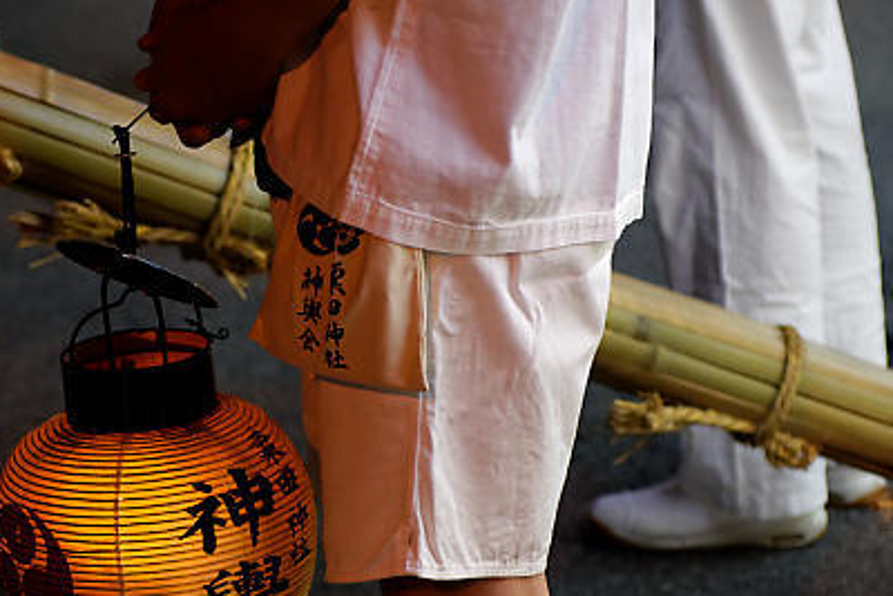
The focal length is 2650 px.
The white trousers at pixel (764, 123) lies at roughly 9.4 feet from the camera.
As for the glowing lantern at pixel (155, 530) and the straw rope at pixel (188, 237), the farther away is the straw rope.
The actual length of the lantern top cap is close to 0.4 feet.
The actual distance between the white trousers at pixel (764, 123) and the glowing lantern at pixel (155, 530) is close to 3.7 feet.
